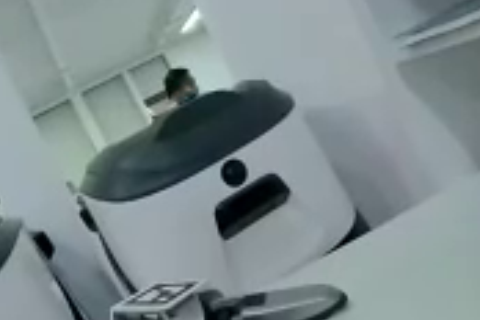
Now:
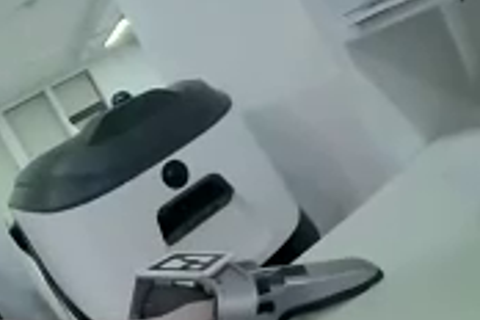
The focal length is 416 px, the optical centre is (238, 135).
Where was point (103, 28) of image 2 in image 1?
[178, 16]
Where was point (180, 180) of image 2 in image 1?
[239, 179]
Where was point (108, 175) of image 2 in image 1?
[171, 170]
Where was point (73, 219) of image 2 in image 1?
[136, 209]
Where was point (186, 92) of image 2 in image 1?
[249, 93]
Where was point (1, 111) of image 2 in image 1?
[79, 92]
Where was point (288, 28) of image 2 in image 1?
[353, 33]
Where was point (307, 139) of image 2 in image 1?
[368, 142]
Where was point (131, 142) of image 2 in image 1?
[194, 139]
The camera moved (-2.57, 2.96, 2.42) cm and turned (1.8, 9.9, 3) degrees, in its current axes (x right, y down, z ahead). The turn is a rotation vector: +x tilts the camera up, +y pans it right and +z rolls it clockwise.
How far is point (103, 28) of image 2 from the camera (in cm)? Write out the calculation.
In image 1: (178, 16)
Lens distortion: too large to triangulate
Estimated depth ≈ 364.8 cm
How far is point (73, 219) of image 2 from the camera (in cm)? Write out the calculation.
In image 1: (136, 209)
Lens distortion: too large to triangulate
Estimated depth ≈ 72.0 cm
